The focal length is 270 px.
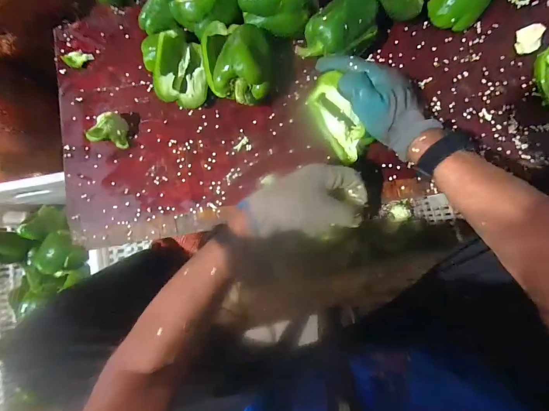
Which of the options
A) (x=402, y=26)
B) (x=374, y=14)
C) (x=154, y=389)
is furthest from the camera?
(x=402, y=26)

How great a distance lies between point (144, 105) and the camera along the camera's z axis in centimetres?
42.5

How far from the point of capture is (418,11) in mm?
367

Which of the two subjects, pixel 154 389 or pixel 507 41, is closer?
pixel 154 389

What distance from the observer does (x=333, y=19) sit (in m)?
0.338

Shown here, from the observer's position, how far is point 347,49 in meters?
0.361

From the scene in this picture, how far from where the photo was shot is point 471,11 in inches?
14.53

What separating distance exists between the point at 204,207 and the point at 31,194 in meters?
0.516

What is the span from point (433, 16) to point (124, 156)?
19.31 inches

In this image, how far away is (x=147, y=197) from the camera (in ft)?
1.369

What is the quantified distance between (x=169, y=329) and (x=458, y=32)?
0.523 meters

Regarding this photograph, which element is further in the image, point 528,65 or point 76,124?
point 76,124

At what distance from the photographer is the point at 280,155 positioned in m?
0.406

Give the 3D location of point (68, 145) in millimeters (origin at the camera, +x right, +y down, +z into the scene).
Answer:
(-323, -95, 430)

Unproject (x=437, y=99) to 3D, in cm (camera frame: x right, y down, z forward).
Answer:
(23.0, -15.0, 38.6)

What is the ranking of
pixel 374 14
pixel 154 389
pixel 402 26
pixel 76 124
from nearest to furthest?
pixel 154 389, pixel 374 14, pixel 402 26, pixel 76 124

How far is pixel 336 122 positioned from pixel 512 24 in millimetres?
286

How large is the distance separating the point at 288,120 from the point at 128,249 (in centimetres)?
46.5

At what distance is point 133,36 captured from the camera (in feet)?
1.443

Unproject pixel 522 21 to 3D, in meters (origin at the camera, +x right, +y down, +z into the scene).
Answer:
(0.344, -0.255, 0.380)

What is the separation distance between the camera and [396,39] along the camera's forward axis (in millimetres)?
397

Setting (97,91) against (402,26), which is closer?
(402,26)

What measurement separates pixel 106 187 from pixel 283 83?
31.4cm
